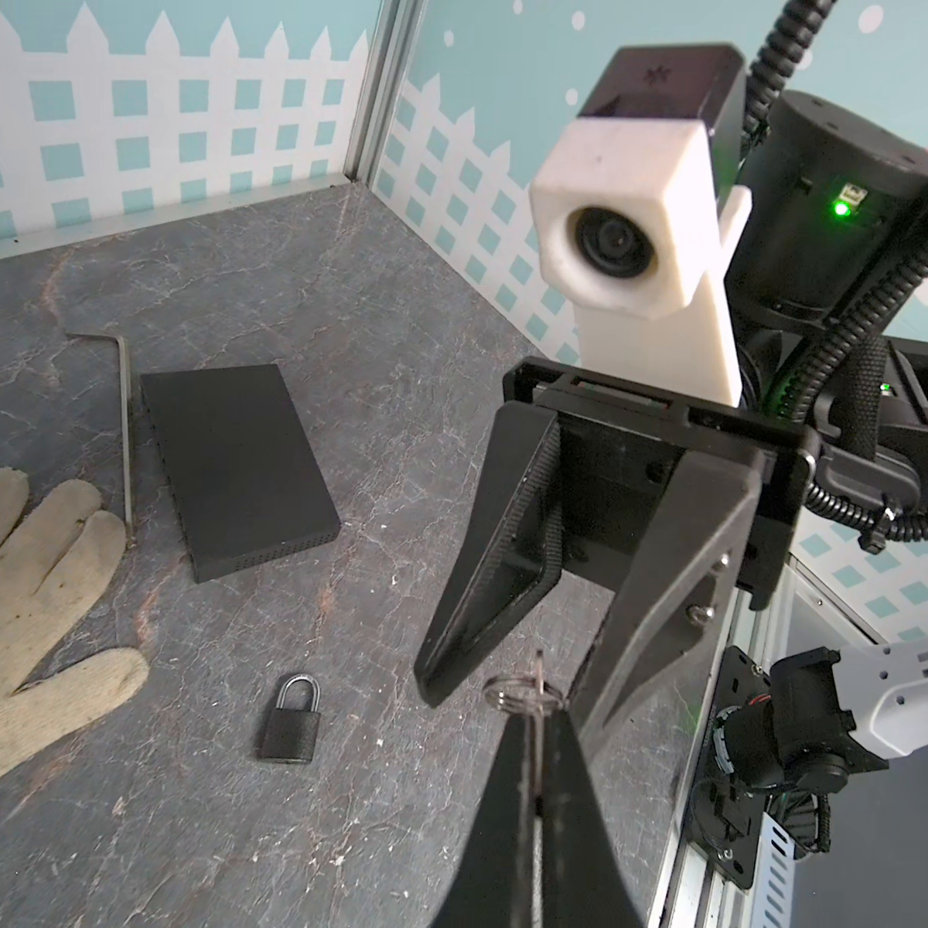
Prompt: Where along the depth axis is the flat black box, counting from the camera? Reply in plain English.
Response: Depth: 394 millimeters.

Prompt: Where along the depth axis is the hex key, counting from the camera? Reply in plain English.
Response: Depth: 387 millimeters.

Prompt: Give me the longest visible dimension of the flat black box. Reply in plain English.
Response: 160 millimeters.

